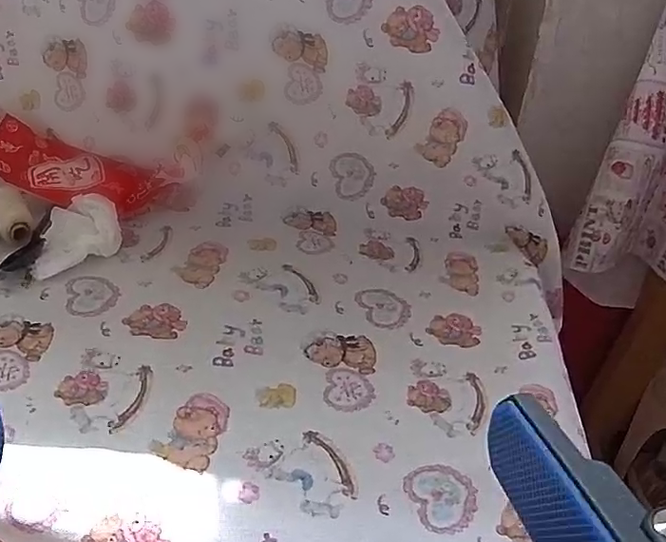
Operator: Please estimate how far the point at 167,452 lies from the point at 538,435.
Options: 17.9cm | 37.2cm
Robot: 17.9cm
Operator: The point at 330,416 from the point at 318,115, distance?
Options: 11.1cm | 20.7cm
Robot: 20.7cm
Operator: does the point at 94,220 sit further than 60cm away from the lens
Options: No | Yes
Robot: No
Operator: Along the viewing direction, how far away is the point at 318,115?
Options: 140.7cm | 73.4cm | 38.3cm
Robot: 38.3cm
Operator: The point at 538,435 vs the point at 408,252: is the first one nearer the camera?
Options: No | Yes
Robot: Yes
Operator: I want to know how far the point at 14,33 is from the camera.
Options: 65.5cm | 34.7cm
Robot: 34.7cm
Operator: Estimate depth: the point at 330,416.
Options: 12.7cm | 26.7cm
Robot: 26.7cm
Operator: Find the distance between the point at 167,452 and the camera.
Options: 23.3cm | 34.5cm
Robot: 23.3cm
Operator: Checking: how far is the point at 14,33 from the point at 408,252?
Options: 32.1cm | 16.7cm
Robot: 32.1cm
